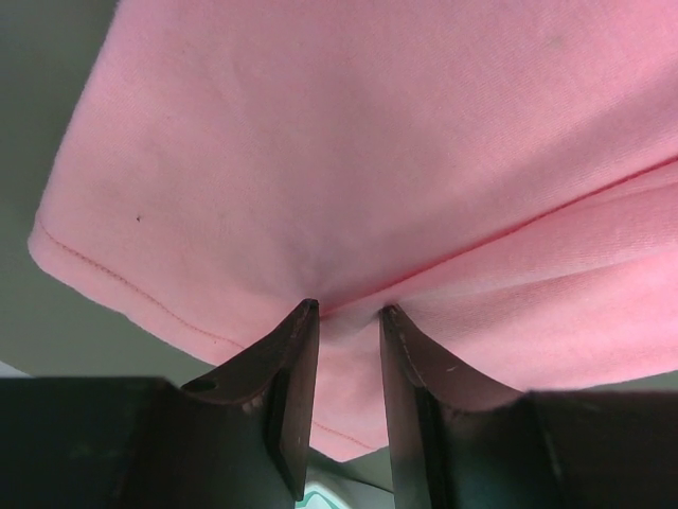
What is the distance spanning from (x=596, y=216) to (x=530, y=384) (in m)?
0.07

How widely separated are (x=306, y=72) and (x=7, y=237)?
165mm

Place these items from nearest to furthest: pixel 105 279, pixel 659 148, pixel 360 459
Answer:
pixel 659 148, pixel 105 279, pixel 360 459

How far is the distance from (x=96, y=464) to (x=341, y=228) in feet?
0.34

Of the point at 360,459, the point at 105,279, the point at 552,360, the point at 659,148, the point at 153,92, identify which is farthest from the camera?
the point at 360,459

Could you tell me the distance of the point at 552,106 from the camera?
92mm

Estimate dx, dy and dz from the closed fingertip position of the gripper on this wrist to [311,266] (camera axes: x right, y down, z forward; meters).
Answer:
(-0.012, -0.015, -0.006)

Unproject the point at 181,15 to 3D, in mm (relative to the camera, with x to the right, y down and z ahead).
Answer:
(-38, -57, 97)

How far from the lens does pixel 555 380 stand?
0.15m

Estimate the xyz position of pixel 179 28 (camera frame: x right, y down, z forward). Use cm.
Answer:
(-4.0, -5.5, 9.9)

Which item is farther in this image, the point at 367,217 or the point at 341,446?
the point at 341,446

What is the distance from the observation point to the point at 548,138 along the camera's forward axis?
98 millimetres

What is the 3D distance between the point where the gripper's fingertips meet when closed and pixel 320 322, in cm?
1.4

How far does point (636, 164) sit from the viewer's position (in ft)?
0.32

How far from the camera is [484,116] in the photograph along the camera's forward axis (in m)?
0.10

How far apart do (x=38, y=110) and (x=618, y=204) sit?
0.17 m

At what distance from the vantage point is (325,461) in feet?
0.88

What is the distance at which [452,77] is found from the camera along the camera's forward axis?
94 millimetres

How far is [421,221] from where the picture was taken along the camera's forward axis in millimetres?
121

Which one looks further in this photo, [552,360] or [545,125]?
[552,360]

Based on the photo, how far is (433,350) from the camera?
95mm

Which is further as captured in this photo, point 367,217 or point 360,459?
point 360,459

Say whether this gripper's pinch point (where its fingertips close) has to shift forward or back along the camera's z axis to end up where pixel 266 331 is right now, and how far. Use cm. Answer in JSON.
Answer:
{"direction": "forward", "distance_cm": 2.2}

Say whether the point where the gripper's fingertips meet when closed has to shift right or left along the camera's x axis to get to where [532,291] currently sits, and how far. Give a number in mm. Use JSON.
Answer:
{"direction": "right", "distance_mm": 56}

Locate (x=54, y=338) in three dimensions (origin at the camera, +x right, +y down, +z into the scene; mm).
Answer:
(-174, 50, 245)

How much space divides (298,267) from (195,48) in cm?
7.4

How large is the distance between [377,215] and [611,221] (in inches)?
2.42
